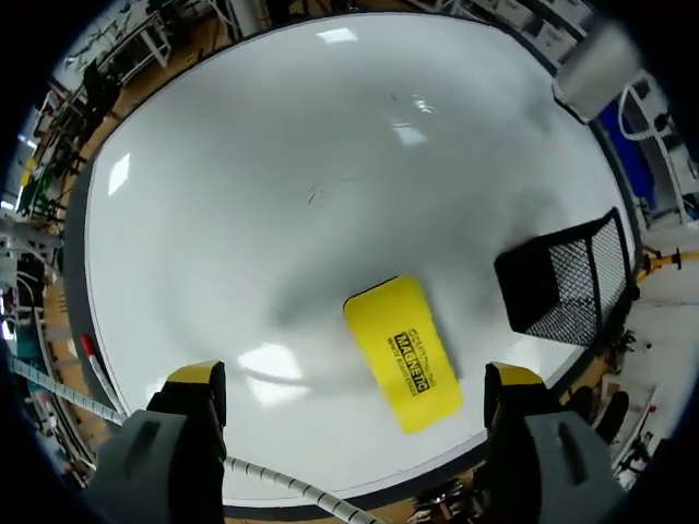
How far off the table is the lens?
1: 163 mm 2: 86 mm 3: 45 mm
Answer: 1
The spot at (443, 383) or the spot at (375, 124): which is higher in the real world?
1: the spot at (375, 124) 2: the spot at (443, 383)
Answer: 2
